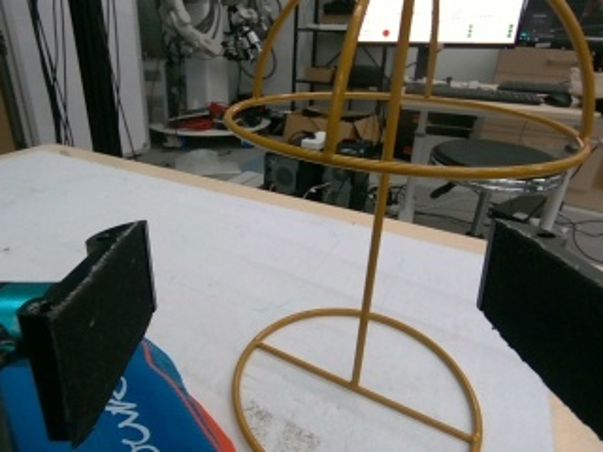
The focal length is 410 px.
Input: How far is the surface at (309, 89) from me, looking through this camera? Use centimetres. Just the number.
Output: 352.9
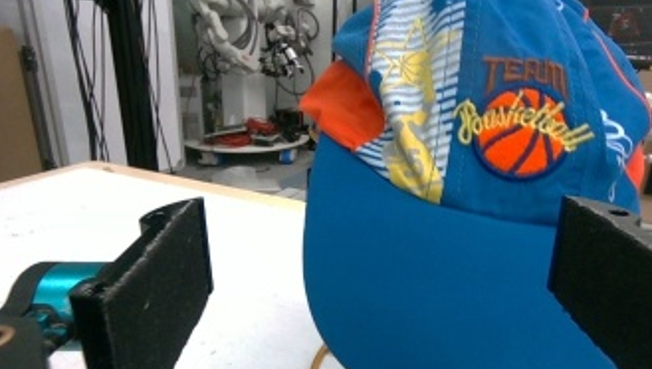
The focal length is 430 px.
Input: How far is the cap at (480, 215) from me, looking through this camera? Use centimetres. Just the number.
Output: 15.9
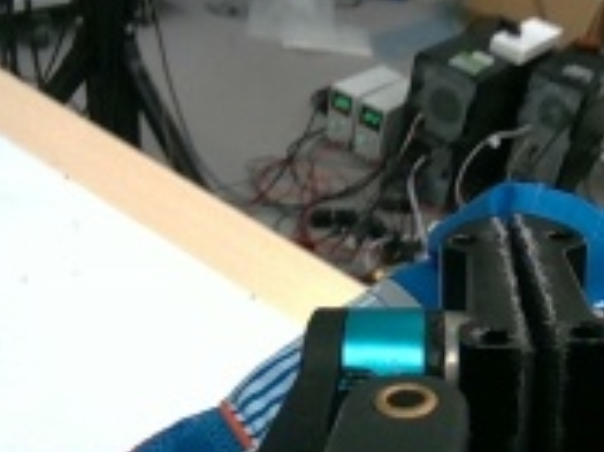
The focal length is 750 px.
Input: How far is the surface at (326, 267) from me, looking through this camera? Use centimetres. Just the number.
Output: 58.0
